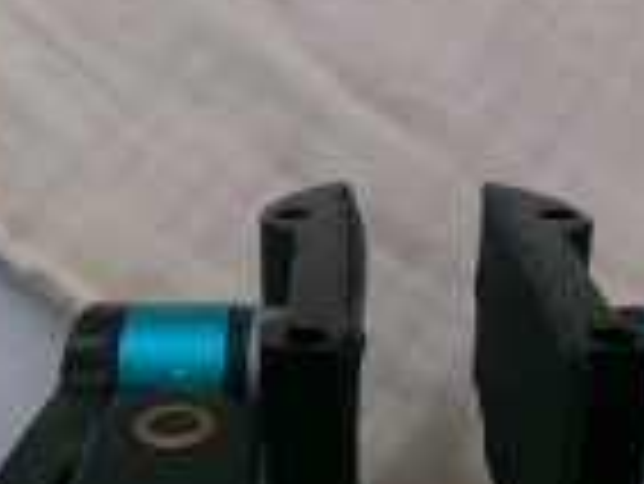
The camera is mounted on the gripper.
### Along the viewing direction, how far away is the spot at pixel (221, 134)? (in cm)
Around 14.6 cm.

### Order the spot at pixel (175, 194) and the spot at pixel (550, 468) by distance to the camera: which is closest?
The spot at pixel (550, 468).

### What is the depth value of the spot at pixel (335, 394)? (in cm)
Around 7.5 cm.

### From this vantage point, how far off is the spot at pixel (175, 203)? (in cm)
Around 14.1 cm.

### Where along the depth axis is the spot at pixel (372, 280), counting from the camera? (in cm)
Around 12.4 cm.

